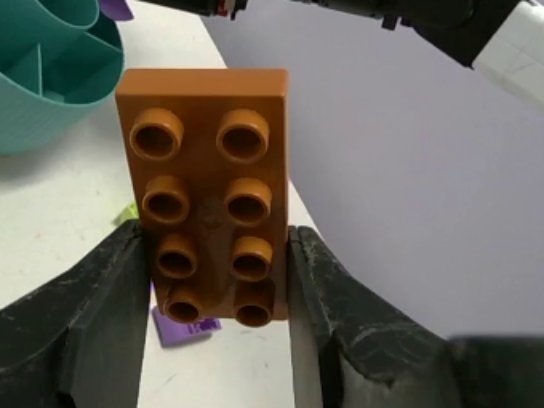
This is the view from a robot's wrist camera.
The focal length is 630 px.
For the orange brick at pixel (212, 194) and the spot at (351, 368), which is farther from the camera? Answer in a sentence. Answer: It would be the orange brick at pixel (212, 194).
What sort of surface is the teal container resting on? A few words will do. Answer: A white tabletop
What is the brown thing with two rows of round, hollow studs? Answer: It is a toy building brick.
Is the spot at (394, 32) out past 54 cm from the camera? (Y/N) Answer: Y.
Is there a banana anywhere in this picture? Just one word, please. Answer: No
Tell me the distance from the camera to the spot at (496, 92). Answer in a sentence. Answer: The spot at (496, 92) sits about 73 cm away.
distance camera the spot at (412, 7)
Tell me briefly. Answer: Close to 41 cm.
